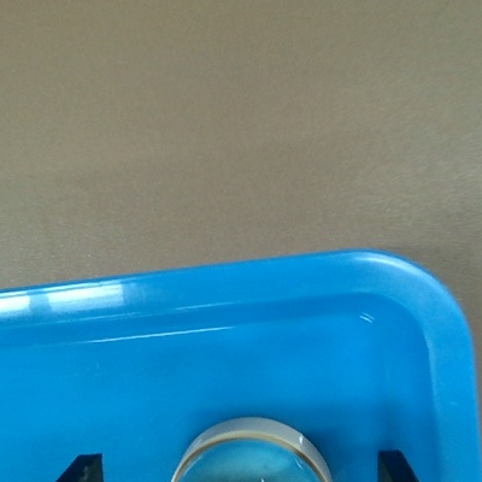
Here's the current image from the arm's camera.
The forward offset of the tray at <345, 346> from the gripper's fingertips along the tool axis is 1.9 centimetres.
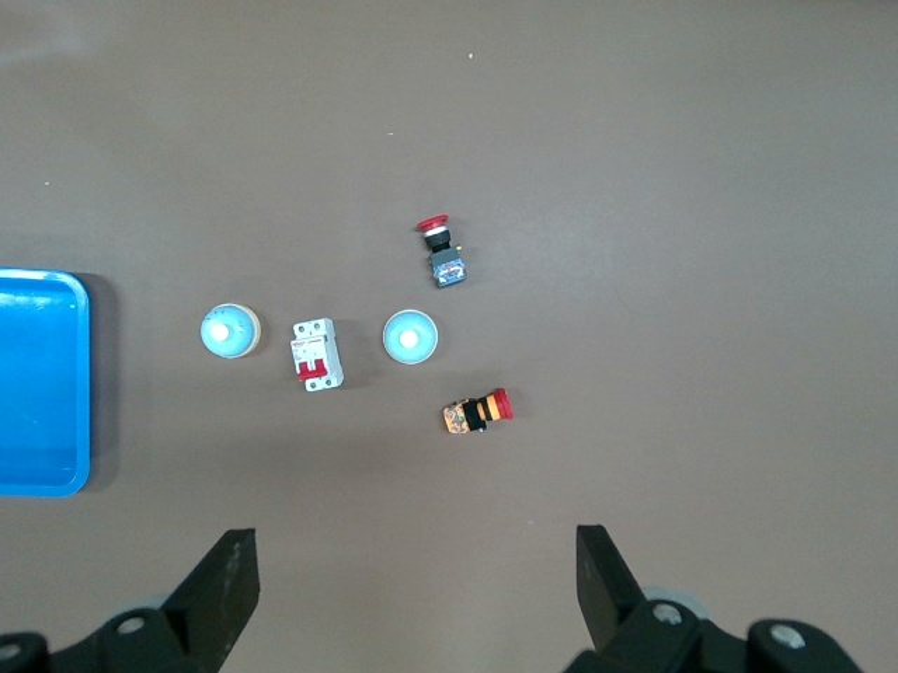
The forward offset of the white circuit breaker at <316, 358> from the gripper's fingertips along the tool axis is 42.1 centimetres.
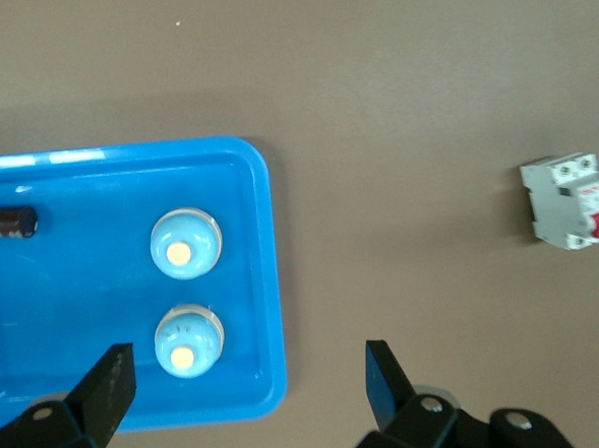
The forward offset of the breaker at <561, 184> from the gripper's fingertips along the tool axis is 16.6 centimetres.
